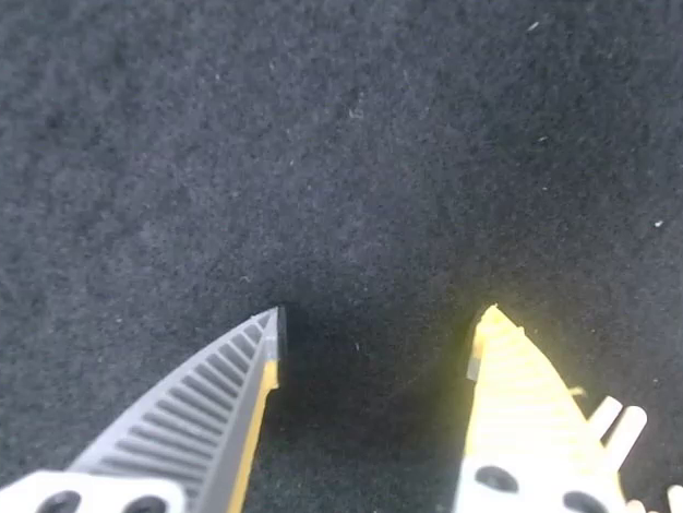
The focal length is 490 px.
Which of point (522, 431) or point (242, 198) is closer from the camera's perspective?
point (522, 431)

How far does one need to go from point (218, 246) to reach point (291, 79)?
0.042 meters

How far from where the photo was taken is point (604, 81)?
0.416 feet

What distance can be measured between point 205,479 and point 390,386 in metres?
0.074

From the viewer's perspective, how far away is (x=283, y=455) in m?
0.141

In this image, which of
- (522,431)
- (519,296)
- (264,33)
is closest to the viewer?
(522,431)

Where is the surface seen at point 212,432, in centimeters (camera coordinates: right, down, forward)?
(-2.1, 2.9, 8.1)

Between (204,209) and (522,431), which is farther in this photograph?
(204,209)

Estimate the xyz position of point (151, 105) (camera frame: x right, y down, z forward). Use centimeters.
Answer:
(-4.2, -3.3, 10.8)

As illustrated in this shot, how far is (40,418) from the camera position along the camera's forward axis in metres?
0.123

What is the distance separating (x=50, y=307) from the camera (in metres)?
0.116

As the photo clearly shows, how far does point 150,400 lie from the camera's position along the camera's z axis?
0.283ft

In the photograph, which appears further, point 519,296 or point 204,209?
point 519,296

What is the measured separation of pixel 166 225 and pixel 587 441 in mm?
96

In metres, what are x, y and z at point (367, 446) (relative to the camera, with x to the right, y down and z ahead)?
(0.007, 0.055, 0.144)

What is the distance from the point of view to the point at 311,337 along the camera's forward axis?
0.131 meters

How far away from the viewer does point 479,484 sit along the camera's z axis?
74 millimetres

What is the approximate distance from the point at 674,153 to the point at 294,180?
10.5 cm

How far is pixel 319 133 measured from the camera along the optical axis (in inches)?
4.55

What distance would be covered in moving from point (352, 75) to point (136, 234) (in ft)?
0.204

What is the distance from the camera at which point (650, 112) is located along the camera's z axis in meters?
0.132

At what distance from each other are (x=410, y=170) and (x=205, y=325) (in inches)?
2.53

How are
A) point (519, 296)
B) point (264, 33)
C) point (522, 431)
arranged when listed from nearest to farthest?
1. point (522, 431)
2. point (264, 33)
3. point (519, 296)
